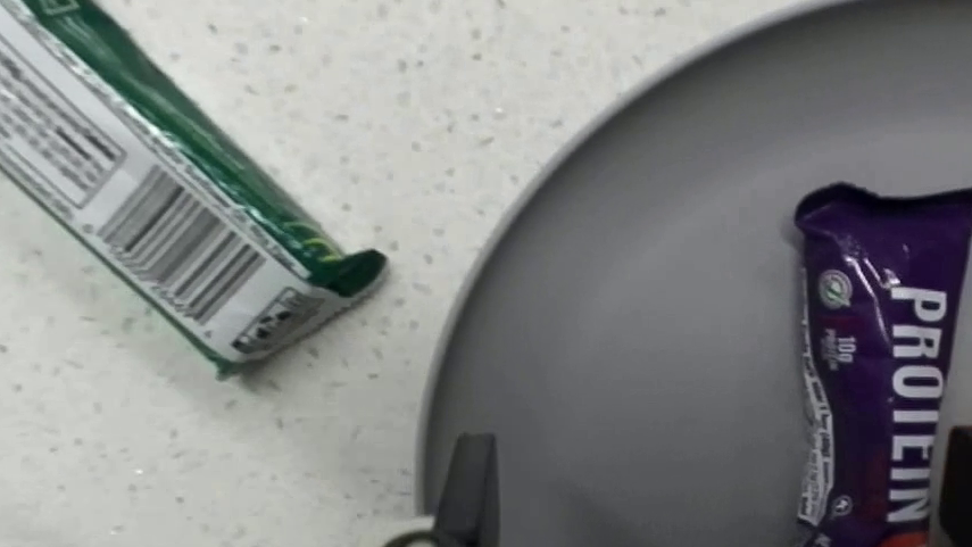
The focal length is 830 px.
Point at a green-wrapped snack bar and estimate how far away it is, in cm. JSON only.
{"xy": [34, 74], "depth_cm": 18.5}
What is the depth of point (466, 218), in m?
0.22
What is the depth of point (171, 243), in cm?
19.9
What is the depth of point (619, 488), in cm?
23.9
